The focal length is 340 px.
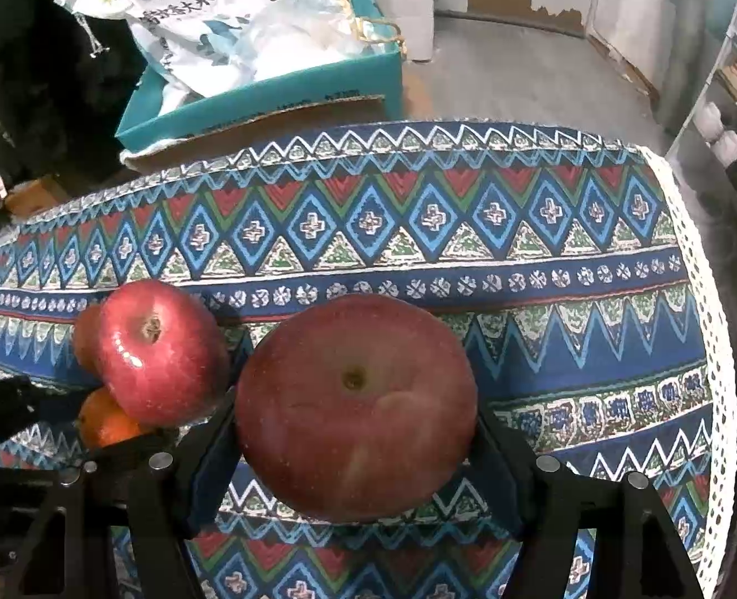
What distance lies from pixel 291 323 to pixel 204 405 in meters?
0.077

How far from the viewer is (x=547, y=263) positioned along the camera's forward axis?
173mm

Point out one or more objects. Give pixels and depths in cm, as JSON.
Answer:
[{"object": "desk", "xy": [562, 336], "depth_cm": 15.9}, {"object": "dull red apple", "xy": [356, 405], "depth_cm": 8.0}]

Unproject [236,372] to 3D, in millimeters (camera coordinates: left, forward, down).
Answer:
(72, 175, 40)

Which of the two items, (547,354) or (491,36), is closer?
(547,354)

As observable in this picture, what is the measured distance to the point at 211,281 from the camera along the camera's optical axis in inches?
7.54

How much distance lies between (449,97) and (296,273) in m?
0.824

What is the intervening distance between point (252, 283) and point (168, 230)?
7.4cm

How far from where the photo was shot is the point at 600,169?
0.173 metres

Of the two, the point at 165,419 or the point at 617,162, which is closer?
the point at 165,419

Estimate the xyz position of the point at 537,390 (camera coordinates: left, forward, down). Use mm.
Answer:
(-85, 153, 45)

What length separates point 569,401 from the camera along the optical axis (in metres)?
0.147

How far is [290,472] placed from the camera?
0.079 meters

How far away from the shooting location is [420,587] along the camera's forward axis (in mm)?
121

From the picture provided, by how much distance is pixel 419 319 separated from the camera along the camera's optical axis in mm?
97

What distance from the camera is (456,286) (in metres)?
0.178

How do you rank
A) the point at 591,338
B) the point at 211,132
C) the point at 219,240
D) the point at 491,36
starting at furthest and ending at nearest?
the point at 491,36 → the point at 211,132 → the point at 219,240 → the point at 591,338

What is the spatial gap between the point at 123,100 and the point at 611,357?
0.707m
